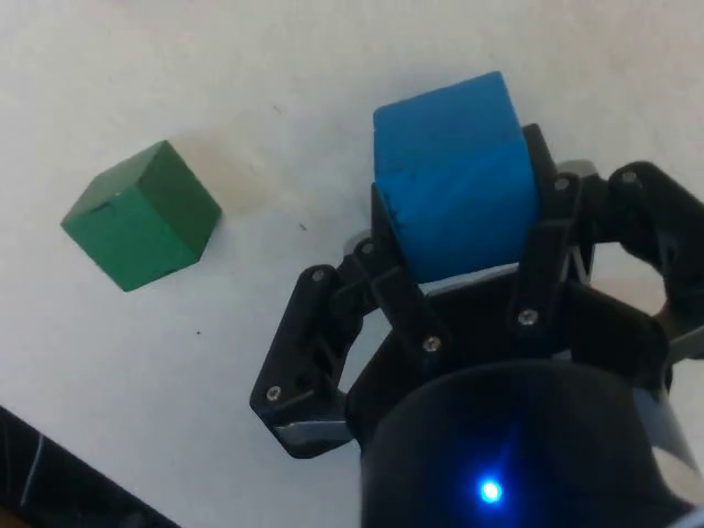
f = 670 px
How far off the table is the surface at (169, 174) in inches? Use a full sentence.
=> The surface at (169, 174) is 0.8 in above the table.
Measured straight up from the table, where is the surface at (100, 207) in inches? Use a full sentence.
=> Relative to the table, the height of the surface at (100, 207) is 1.9 in.
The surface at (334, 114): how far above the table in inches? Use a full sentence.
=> Measured up from the table, the surface at (334, 114) is at 0.0 in.
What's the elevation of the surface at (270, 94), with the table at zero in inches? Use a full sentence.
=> Relative to the table, the height of the surface at (270, 94) is 0.0 in.
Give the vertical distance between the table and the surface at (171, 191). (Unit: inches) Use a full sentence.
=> Measured up from the table, the surface at (171, 191) is at 1.1 in.
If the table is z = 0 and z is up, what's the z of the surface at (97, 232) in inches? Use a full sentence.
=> The surface at (97, 232) is 1.9 in above the table.
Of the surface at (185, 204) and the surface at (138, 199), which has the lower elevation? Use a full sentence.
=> Of the surface at (185, 204) and the surface at (138, 199), the surface at (185, 204) is lower.
